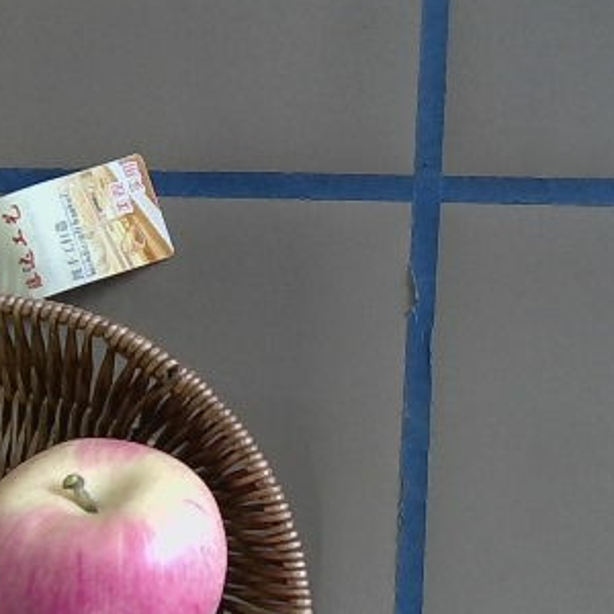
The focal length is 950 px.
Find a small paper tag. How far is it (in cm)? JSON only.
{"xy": [70, 232], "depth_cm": 36.0}
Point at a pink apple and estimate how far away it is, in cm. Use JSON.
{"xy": [97, 549], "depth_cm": 27.4}
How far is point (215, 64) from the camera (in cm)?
36.4
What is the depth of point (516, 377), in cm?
34.7
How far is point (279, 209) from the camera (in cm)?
36.0
